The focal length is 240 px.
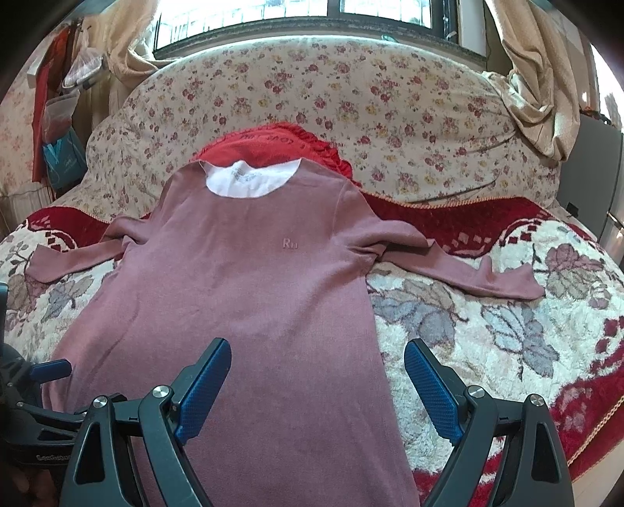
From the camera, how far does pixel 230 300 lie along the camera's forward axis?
255 mm

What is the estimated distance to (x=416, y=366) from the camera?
98 millimetres

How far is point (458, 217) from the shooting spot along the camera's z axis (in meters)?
0.444

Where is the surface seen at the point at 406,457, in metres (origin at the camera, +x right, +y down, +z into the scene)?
(0.067, 0.131, 0.128)

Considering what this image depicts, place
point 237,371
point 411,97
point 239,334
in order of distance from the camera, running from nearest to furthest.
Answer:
point 237,371 → point 239,334 → point 411,97

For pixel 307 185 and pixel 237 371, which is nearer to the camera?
pixel 237 371

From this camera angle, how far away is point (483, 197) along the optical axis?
0.448 metres

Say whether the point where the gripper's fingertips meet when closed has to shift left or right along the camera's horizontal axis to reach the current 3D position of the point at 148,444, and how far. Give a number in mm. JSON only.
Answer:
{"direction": "left", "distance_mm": 47}

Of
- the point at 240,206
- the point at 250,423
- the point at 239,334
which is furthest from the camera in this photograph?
the point at 240,206

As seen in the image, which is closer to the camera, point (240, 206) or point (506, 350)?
point (506, 350)

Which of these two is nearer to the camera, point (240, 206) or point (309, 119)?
point (240, 206)

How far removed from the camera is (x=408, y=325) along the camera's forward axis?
23.6cm

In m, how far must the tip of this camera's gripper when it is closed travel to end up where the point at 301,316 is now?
0.111

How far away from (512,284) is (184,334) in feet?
1.537

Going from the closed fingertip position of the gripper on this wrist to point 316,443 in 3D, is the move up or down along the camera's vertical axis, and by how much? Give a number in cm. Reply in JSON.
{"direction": "down", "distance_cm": 8.3}

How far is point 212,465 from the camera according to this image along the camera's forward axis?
0.393ft

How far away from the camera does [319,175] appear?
1.260 ft

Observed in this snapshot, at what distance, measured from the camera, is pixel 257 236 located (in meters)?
0.328

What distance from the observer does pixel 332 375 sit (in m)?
0.187

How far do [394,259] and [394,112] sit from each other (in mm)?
387

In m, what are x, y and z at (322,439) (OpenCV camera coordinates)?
(0.007, 0.118, 0.145)

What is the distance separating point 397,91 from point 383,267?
45.3 centimetres

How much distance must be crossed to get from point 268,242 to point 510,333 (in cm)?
34.6

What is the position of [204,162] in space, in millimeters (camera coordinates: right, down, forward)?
(-197, -207, 371)

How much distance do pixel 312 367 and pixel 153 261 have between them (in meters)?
0.260

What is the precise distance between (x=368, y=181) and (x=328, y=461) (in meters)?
0.485

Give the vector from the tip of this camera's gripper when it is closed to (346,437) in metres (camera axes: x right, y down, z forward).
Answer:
(0.023, 0.081, 0.016)
